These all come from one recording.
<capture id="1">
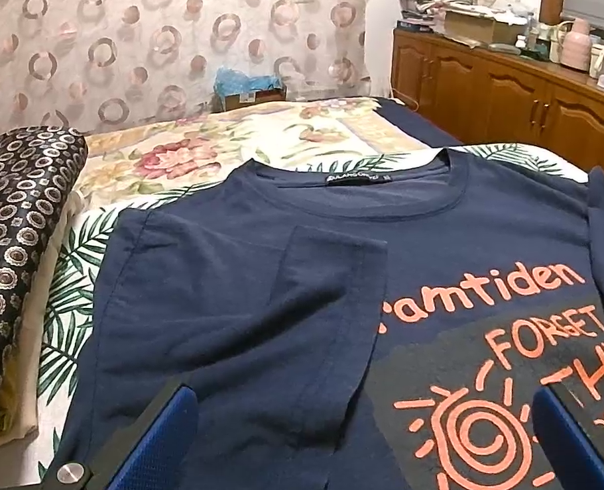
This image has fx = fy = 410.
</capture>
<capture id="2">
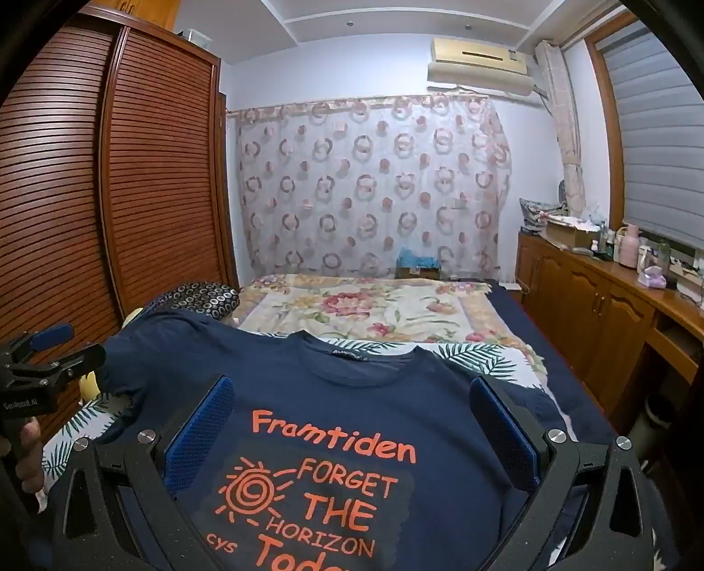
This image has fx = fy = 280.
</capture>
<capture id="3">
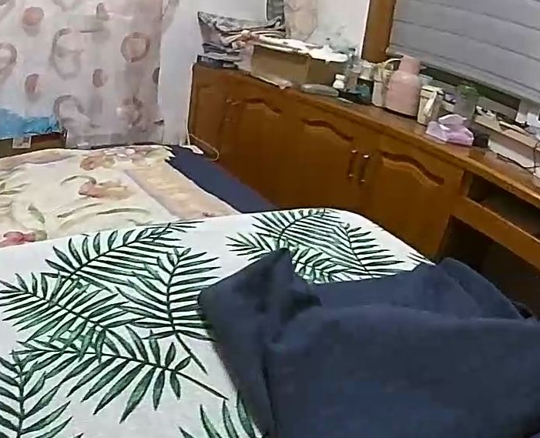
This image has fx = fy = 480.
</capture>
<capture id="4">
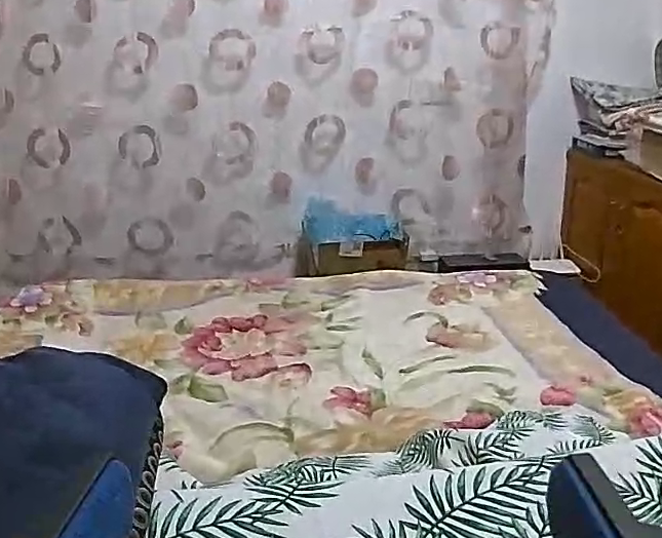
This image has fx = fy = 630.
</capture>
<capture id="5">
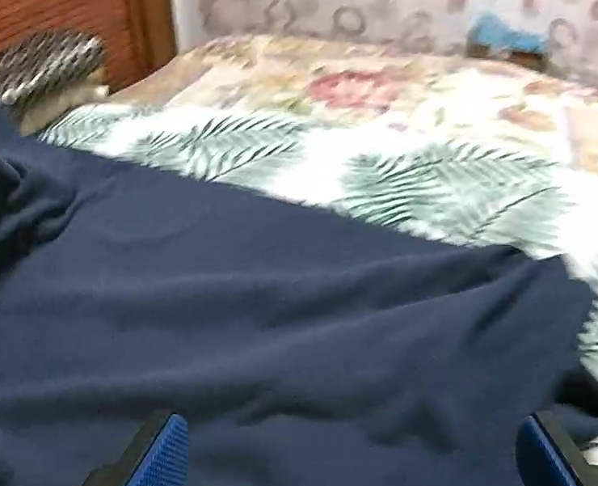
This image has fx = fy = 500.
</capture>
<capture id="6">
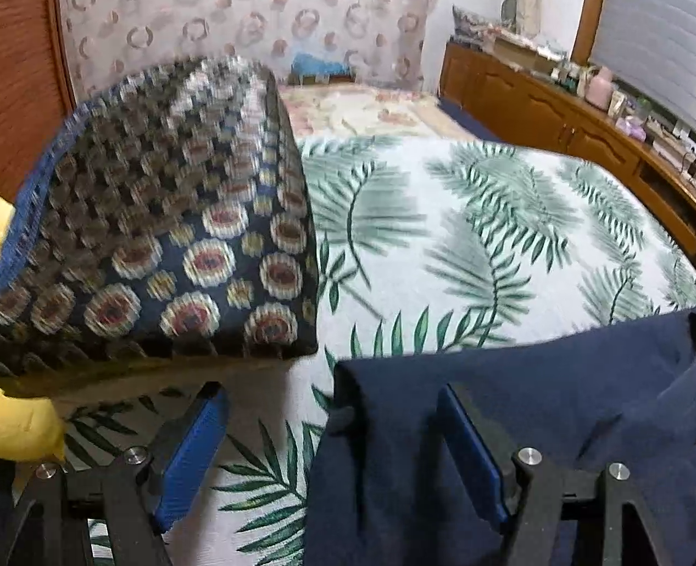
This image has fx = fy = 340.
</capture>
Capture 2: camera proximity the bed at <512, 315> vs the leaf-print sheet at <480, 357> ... the leaf-print sheet
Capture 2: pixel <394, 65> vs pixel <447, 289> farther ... pixel <394, 65>
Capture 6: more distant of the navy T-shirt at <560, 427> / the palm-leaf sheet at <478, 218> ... the palm-leaf sheet
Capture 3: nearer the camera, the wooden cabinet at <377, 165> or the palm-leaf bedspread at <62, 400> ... the palm-leaf bedspread
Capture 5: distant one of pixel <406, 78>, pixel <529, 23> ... pixel <529, 23>
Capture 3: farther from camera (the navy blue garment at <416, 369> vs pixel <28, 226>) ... pixel <28, 226>
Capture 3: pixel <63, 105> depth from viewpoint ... 6 ft
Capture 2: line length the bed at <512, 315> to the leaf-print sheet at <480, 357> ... 3 ft
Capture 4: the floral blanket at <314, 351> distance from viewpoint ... 4 ft
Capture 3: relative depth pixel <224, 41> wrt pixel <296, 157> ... 1 ft
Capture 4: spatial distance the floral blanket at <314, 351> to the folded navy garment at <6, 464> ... 3 ft
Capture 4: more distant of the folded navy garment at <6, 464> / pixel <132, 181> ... pixel <132, 181>
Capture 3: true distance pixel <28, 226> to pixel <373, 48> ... 5 ft
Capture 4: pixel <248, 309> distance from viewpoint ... 5 ft
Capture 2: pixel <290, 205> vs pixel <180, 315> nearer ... pixel <180, 315>
